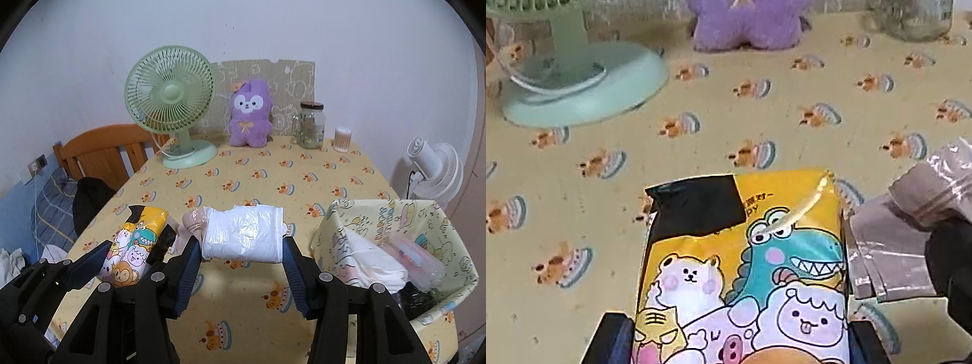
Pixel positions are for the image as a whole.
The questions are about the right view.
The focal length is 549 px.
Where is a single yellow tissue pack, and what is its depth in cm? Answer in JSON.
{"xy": [750, 321], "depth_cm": 10.9}
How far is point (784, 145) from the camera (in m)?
0.424
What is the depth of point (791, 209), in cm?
12.4
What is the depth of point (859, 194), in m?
0.365
